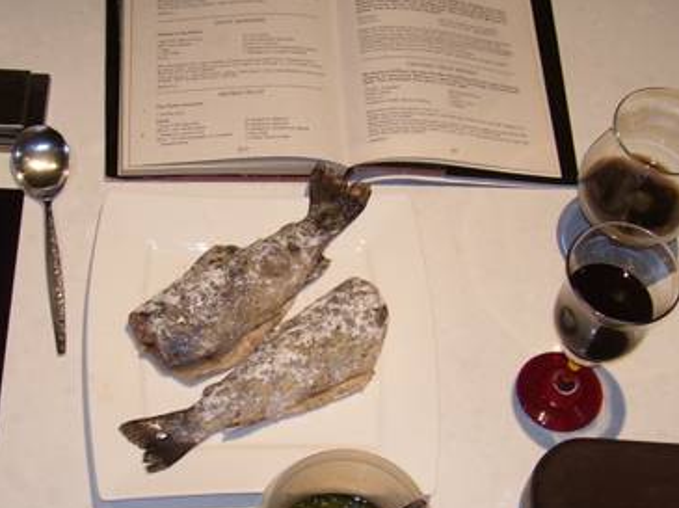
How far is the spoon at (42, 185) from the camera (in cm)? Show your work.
Edge pixels: (57, 130), (57, 354)
Real size across the line of sight ≈ 19.1 cm
Size in the image = 354 − 130 = 224 px
Focal length ≈ 1460 px
Distance from the camera = focal length × real size / size in the image = 1460 × 19.1 / 224 = 124.5 cm
